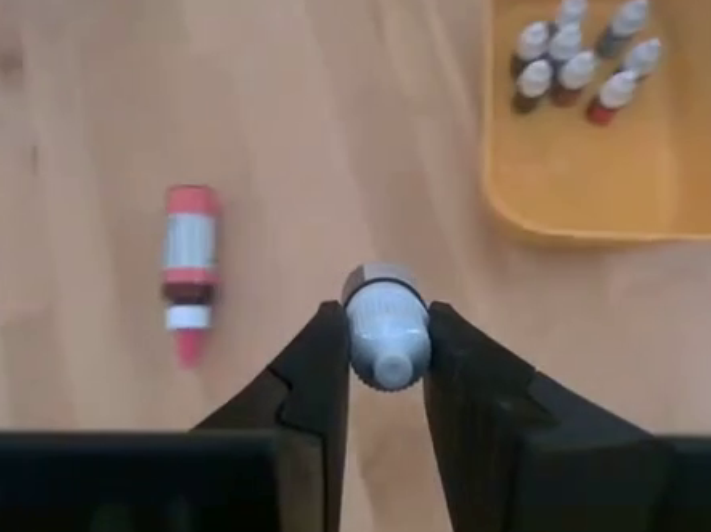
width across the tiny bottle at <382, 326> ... 1.4 centimetres.
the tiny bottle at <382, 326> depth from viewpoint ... 9.2 centimetres.
